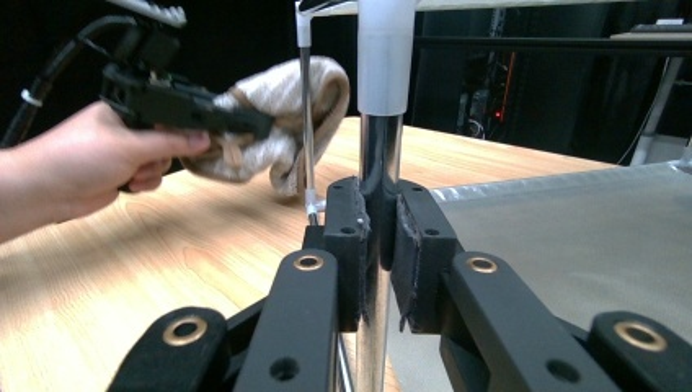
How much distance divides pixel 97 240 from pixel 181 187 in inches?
5.02

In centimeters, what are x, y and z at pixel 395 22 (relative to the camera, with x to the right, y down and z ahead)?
(1.1, -3.7, 7.6)

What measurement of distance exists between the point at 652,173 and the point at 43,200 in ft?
2.073

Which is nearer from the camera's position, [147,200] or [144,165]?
[144,165]

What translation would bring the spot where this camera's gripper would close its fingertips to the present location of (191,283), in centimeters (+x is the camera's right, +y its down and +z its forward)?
(-13.3, 6.4, 17.5)

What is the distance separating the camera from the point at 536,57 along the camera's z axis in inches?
64.12

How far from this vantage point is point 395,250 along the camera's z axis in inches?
3.77

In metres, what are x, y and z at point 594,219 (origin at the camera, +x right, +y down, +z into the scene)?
(0.246, 0.023, 0.346)

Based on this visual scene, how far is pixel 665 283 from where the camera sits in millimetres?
264

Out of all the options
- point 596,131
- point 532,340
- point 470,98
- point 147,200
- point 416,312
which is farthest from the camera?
point 470,98

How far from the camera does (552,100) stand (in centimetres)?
153.1

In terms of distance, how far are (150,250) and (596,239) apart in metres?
0.408

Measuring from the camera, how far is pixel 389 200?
0.312 feet

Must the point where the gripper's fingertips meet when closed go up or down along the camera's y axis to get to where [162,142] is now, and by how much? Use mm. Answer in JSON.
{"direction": "up", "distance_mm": 51}

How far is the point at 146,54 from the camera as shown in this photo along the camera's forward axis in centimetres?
27.6

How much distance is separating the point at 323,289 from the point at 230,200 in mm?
377

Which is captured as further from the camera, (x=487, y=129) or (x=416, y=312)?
(x=487, y=129)

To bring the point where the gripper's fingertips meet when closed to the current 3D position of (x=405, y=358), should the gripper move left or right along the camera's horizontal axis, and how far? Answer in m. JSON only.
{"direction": "right", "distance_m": 0.028}

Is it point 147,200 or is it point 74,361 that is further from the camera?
point 147,200

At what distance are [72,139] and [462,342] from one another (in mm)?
315

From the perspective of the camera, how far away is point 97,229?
36.9cm

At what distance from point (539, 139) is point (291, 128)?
1606 mm

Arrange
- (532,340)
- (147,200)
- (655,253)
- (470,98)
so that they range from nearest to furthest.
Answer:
(532,340), (655,253), (147,200), (470,98)

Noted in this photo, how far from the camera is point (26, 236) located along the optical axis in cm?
36.4

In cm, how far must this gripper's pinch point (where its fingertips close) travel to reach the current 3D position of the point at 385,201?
1.8

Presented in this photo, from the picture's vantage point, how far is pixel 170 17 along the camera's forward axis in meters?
0.272

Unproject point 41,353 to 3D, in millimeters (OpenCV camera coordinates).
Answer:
(-198, 103, 230)
